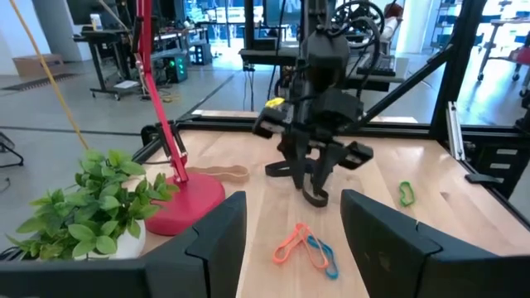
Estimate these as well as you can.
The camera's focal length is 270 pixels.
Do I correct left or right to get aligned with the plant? left
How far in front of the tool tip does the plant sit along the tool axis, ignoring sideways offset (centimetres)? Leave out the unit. 14.2
